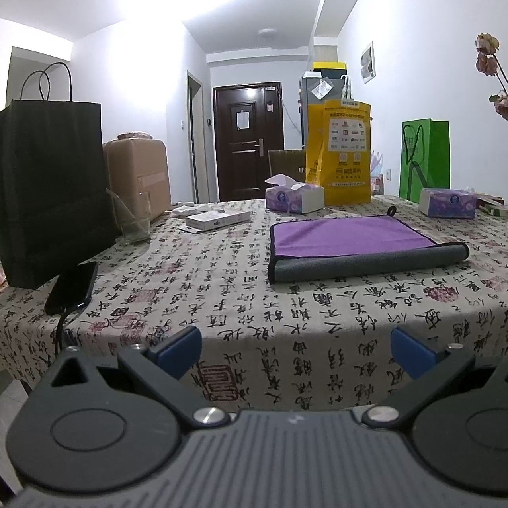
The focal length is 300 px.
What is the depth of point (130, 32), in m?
2.007
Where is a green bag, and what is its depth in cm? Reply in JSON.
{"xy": [426, 138], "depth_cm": 79.5}
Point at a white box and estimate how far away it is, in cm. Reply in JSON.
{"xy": [204, 221], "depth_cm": 63.4}
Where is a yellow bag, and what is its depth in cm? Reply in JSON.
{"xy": [337, 147], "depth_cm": 78.5}
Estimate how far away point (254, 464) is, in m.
0.044
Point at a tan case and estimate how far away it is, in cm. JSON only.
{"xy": [136, 162], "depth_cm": 61.2}
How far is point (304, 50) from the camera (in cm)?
404.5
